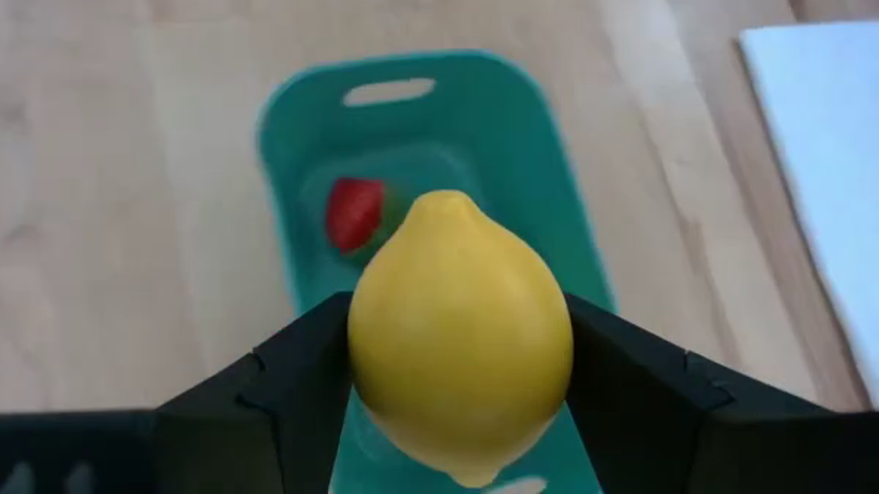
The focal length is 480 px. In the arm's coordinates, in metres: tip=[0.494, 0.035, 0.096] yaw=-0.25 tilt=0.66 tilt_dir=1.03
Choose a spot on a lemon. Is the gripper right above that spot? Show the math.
Lemon: pixel (457, 332)
Going straight down, the gripper lands at: (457, 317)
Offset right in the image ≈ -0.007 m
Offset up in the image ≈ -0.005 m
Image right, in the arm's axes = (cos(yaw), sin(yaw)) = (cos(-0.25), sin(-0.25)) = (0.969, -0.247)
Image up, in the arm's axes = (-sin(yaw), cos(yaw)) = (0.247, 0.969)
Move = offset right · image right + offset up · image up = -0.007 · (0.969, -0.247) + (-0.005) · (0.247, 0.969) = (-0.008, -0.003) m
Goal = tip + move = (0.494, 0.035) + (-0.008, -0.003) = (0.486, 0.032) m
Length of the move = √((-0.008)² + (-0.003)²) = 0.009 m
Lined up (within 0.02 m)? 0.009 < 0.02, so yes
